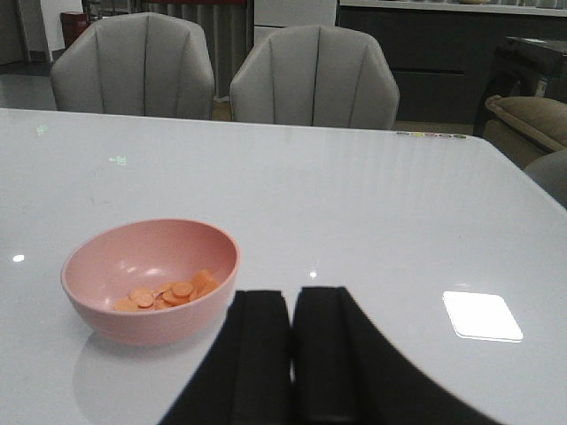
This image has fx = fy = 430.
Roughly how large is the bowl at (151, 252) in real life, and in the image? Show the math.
Real span: about 12.4 cm
Edge pixels: (61, 282), (234, 282)
Span in pixels = 234 - 61 = 173 px
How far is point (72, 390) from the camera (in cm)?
30.6
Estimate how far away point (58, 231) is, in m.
0.49
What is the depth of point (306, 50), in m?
1.31
